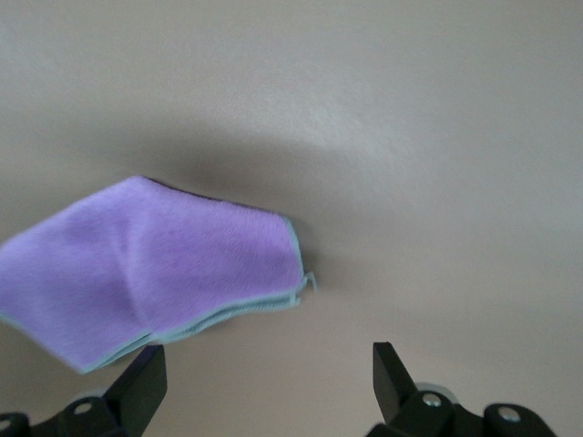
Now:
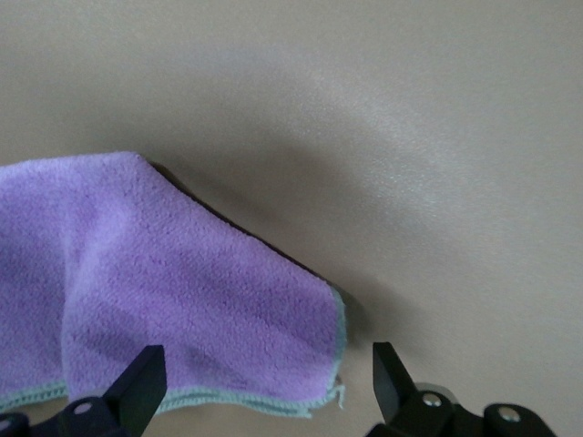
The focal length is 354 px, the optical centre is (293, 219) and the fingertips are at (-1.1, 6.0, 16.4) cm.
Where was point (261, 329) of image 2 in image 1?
[246, 252]
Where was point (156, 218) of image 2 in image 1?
[164, 207]
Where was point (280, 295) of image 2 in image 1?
[250, 228]
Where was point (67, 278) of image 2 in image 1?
[123, 264]
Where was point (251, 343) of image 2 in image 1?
[243, 263]
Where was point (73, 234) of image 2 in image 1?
[117, 237]
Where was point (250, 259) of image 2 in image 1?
[226, 213]
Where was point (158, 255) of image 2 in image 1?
[173, 227]
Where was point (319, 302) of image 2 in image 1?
[274, 224]
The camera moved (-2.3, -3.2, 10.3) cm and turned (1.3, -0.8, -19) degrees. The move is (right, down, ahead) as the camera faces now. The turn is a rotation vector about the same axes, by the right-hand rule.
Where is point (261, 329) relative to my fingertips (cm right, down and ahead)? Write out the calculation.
Same point in image 1: (246, 252)
Lens distortion: small
Without the rotation = (246, 252) rotated by (-1.3, 0.8, 19) degrees = (241, 244)
Disparity in y = 244 - 329 = -85 px
Pixels from centre = 244 - 219 = 25 px
Depth = (focal length * move down - pixels from centre * move ahead) / disparity = (354 * (-3.2) - 25 * 10.3) / (-85) = (-1132.8 - 257.5) / (-85) = -1390.3 / (-85) = 16.4 cm
Right of the camera = (x - centre x) * depth / focal length = (261 - 293) * 16.4 / 354 = -1.5 cm
Down from the camera = (y - centre y) * depth / focal length = (329 - 219) * 16.4 / 354 = 5.1 cm
Offset = (right, down, depth) - fingertips = (-1.5, 5.1, 16.4) - (-1.1, 6.0, 16.4) = (-0.4, -0.9, 0.0) cm
Is that point where the fingertips would close? yes
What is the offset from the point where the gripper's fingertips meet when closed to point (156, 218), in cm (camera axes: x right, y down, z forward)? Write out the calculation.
Same point in image 1: (164, 207)
Lens distortion: small
Without the rotation = (164, 207) rotated by (-1.3, 0.8, 19) degrees = (179, 175)
Disparity in y = 175 - 218 = -43 px
Pixels from centre = 175 - 219 = -44 px
Depth = (focal length * move down - pixels from centre * move ahead) / disparity = (354 * (-3.2) - (-44) * 10.3) / (-43) = (-1132.8 - (-453.2)) / (-43) = -679.6 / (-43) = 15.8 cm
Right of the camera = (x - centre x) * depth / focal length = (156 - 293) * 15.8 / 354 = -6.1 cm
Down from the camera = (y - centre y) * depth / focal length = (218 - 219) * 15.8 / 354 = 0.0 cm
Offset = (right, down, depth) - fingertips = (-6.1, 0.0, 15.8) - (-1.1, 6.0, 16.4) = (-5.0, -6.0, -0.6) cm
Is that point where the fingertips would close? no
